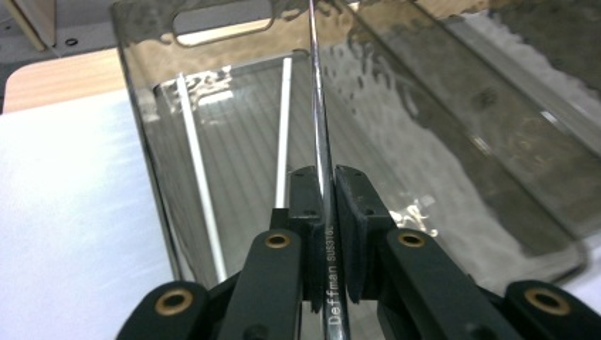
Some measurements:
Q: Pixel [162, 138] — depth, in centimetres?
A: 23.0cm
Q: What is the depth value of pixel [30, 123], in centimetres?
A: 23.9cm
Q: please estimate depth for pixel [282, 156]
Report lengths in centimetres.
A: 23.3cm
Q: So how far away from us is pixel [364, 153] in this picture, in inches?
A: 9.4in
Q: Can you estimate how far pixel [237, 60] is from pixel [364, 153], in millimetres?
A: 152mm
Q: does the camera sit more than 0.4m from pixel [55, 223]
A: no
